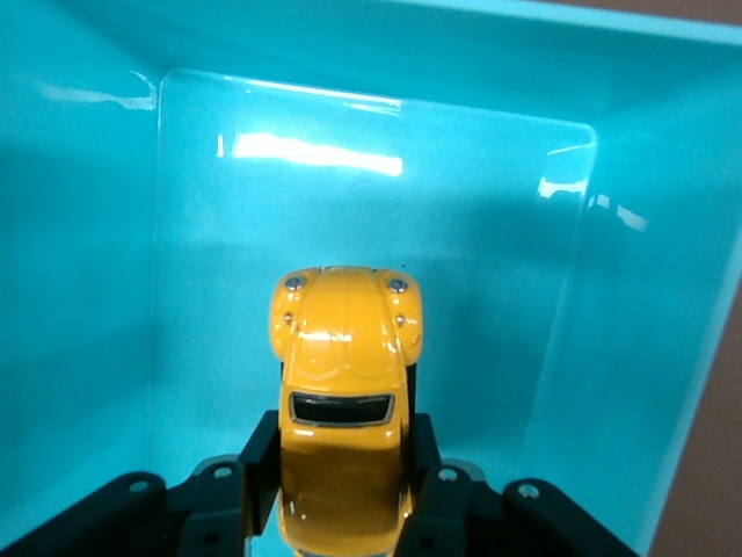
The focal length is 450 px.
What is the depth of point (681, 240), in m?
0.153
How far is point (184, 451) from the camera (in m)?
0.267
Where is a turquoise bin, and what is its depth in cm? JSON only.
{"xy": [81, 290], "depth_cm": 19.6}
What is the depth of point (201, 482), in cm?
11.2
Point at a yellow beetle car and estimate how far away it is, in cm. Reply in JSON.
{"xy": [343, 399], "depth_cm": 12.5}
